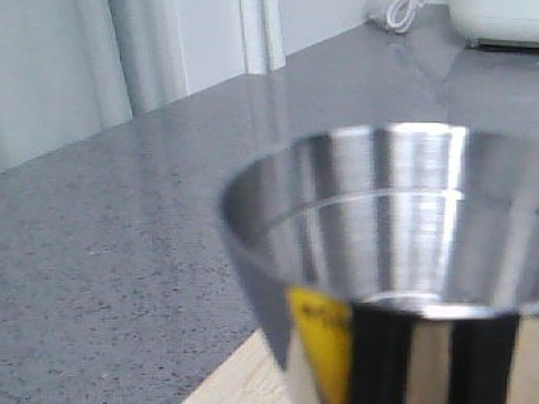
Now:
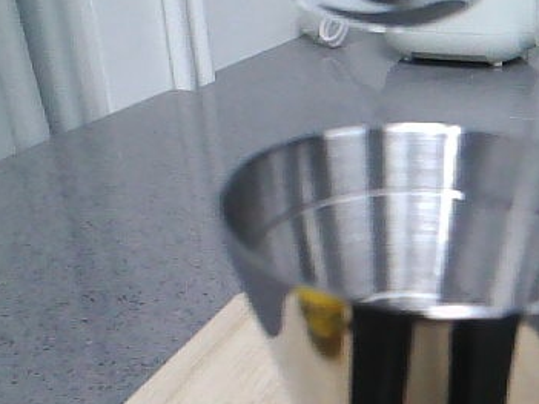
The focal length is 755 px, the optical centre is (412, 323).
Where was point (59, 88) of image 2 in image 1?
[141, 70]
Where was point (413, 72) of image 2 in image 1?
[479, 59]
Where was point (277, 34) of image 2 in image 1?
[346, 19]
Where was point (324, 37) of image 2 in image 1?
[391, 23]
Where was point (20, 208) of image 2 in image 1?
[108, 184]
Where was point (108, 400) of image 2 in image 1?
[197, 363]
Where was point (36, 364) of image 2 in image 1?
[130, 329]
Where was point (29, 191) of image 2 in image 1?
[115, 168]
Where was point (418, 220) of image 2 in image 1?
moved
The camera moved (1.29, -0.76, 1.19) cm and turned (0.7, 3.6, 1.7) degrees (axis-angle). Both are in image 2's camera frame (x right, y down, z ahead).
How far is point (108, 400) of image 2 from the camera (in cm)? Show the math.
Match in image 1: (197, 363)
Lens distortion: small
With the camera's turn undone = (197, 363) rotated by (-0.7, -3.6, -1.7) degrees = (146, 380)
Parallax in x = 146 - 108 = 38 px
Pixels from centre = 146 - 412 = -266 px
Depth = (focal length * move right - pixels from centre * move ahead) / parallax = (755 * 1.29 - (-266) * 1.19) / 38 = (973.95 - (-316.54)) / 38 = 1290.49 / 38 = 34.0 cm
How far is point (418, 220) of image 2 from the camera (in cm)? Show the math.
Match in image 1: it moved, so can't triangulate
Estimated depth: about 10.5 cm
